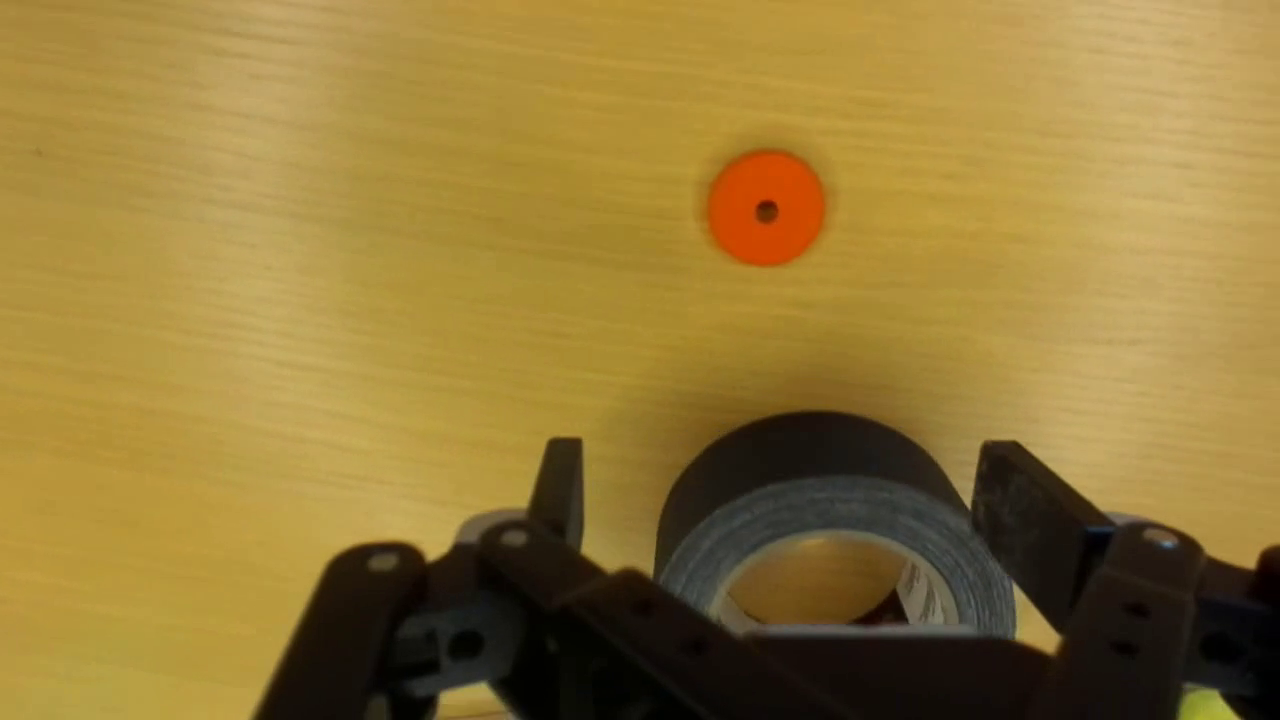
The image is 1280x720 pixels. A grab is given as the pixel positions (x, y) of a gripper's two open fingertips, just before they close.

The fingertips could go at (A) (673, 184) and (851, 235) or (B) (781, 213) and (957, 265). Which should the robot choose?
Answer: A

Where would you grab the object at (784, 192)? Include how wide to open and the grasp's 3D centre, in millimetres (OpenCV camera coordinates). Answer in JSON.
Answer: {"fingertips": [[685, 247], [849, 160]], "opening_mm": 59, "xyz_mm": [40, -53, 242]}

